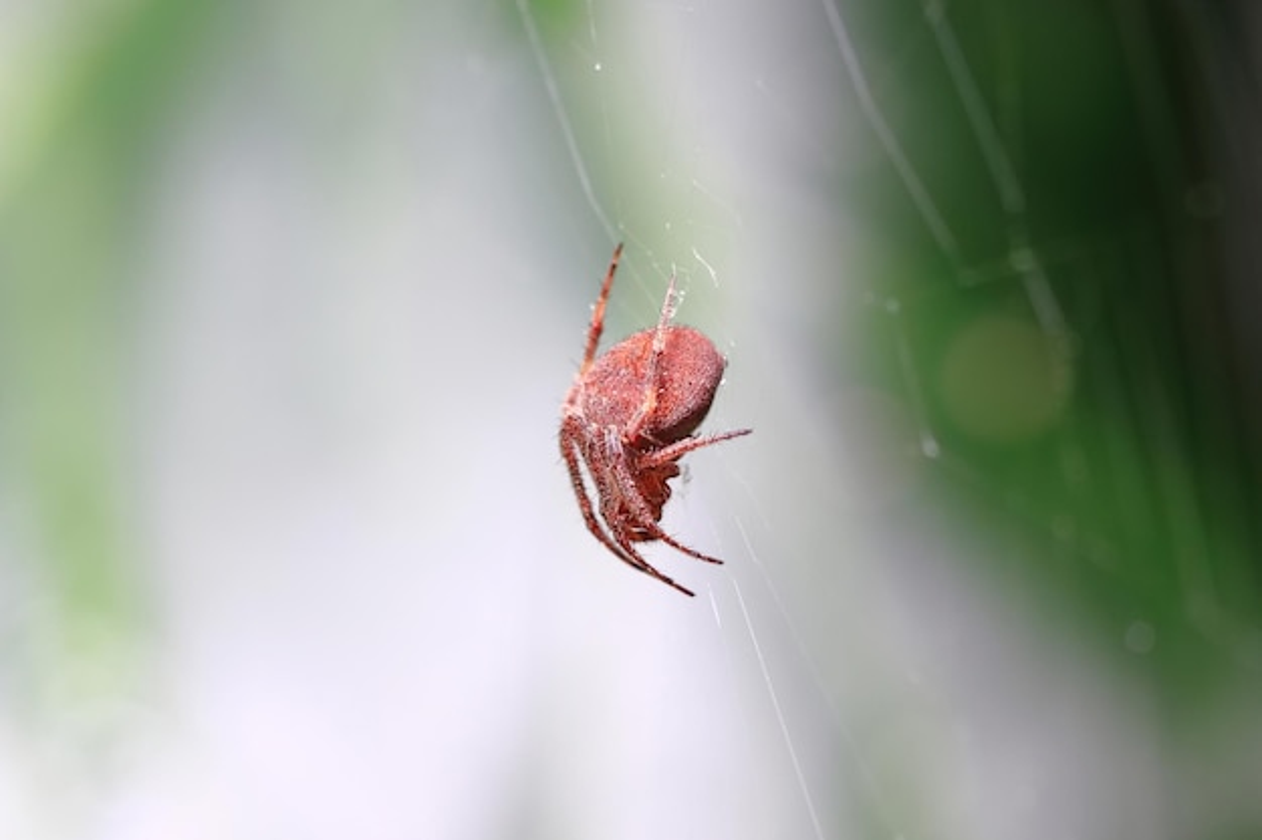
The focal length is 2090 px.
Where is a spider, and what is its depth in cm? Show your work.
Pixel: (638, 426)
Edge pixels: (621, 248), (625, 563)
Span in pixels = √((625 − 621)² + (563 − 248)²) = 315 px
Actual span ≈ 1.7 cm
Depth = focal length × actual span ÷ span in pixels = 2090 × 1.7 ÷ 315 = 11.3 cm
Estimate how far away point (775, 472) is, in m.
0.144
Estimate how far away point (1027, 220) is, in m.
0.148
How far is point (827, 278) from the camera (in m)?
0.142
